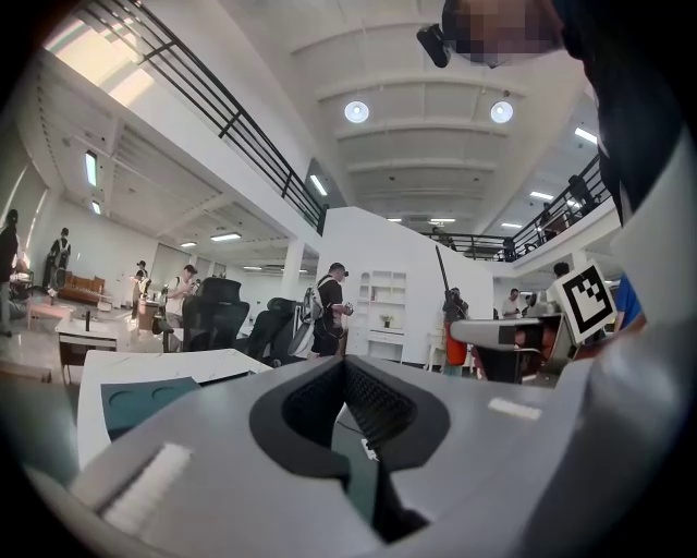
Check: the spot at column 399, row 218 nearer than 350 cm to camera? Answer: nope
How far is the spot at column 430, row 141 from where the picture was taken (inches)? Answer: 154.5 in
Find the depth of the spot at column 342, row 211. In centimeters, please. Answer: 427.1 cm
